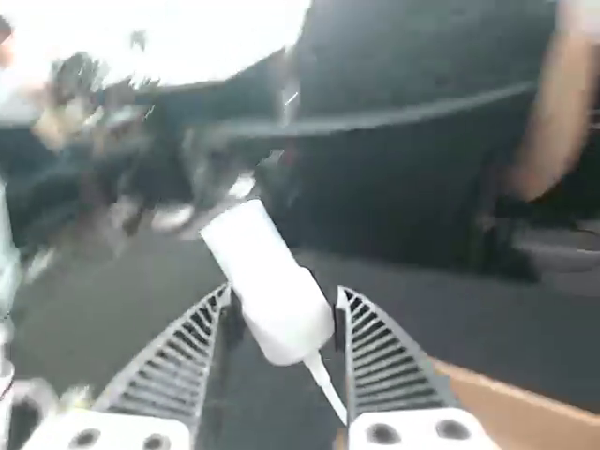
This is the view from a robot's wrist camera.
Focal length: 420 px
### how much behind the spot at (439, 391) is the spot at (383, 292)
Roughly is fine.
~0.38 m

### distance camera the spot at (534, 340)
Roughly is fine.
~0.38 m

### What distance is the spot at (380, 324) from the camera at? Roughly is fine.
~0.10 m

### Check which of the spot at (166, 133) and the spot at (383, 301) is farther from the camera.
The spot at (166, 133)

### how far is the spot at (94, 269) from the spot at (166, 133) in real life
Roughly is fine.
~1.74 m

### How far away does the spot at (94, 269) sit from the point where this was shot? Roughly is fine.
~0.66 m

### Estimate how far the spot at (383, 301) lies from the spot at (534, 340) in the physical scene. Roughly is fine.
~0.14 m

